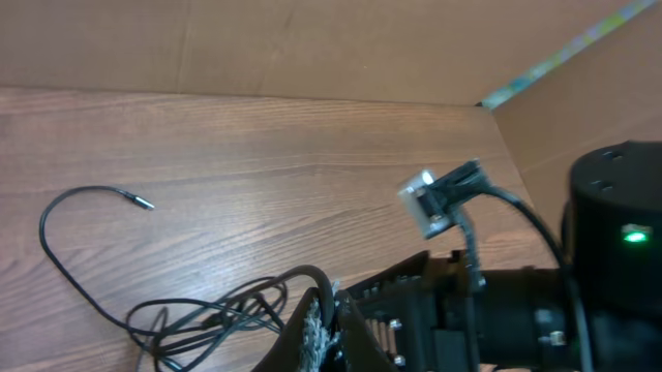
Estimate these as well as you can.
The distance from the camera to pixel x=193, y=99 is 0.60 metres.
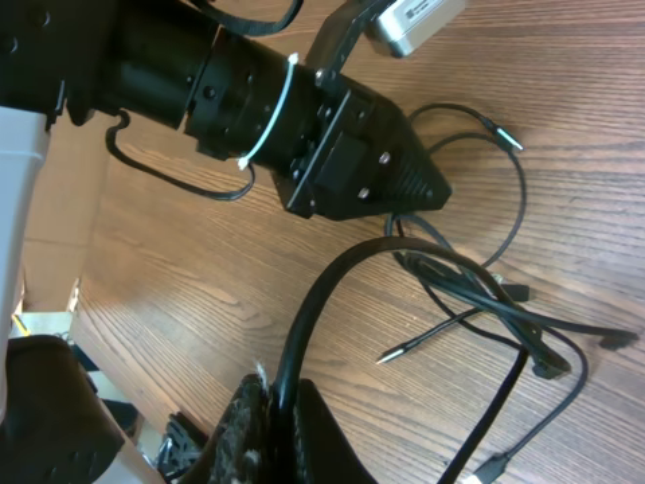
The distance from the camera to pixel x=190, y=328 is 0.66 metres.
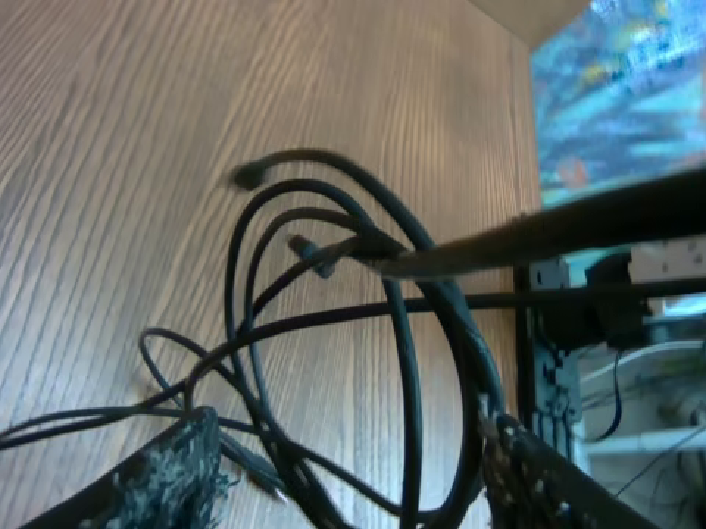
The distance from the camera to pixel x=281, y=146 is 0.47 metres.
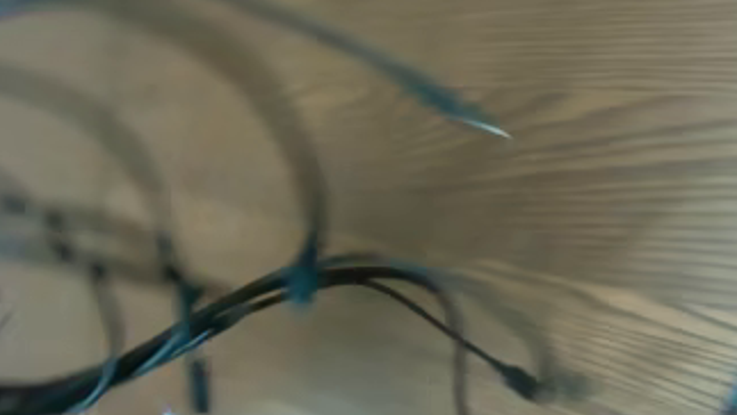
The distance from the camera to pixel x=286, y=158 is 0.70 metres.
